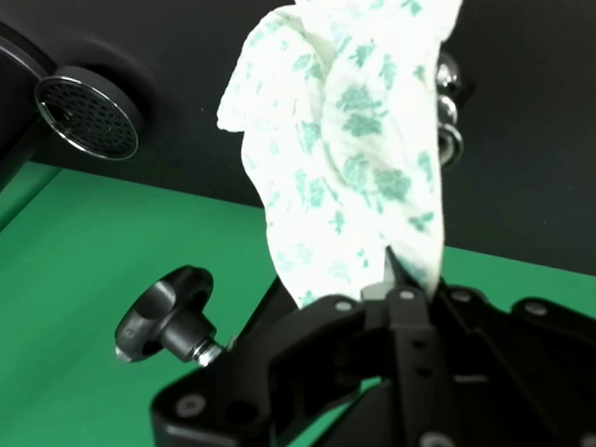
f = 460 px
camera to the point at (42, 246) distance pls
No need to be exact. Approximately 28 inches.
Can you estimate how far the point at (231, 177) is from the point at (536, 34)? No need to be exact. Approximately 12 inches.
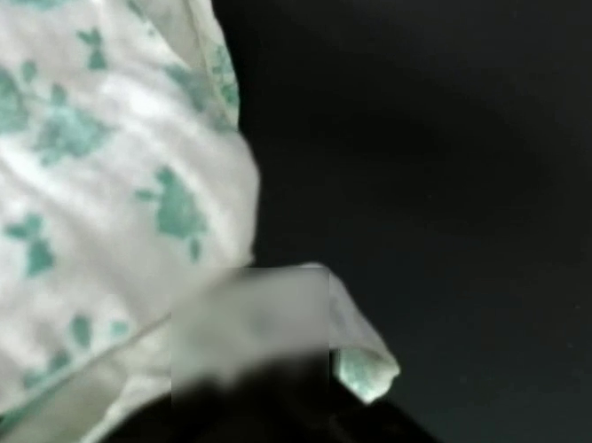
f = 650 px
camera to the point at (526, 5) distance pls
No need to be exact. Approximately 7 inches.
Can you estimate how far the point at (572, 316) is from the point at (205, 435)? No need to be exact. Approximately 7 inches.
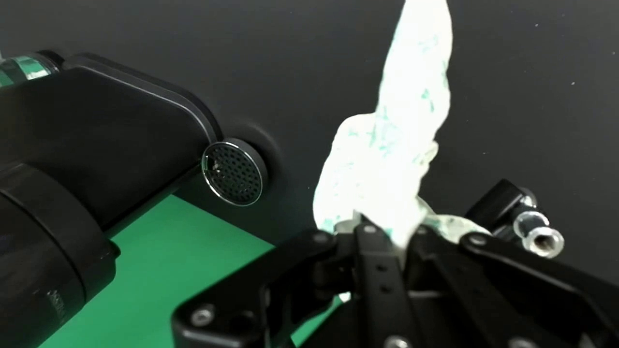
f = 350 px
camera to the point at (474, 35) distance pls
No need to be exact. Approximately 12 inches.
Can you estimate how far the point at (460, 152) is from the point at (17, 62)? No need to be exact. Approximately 23 inches.
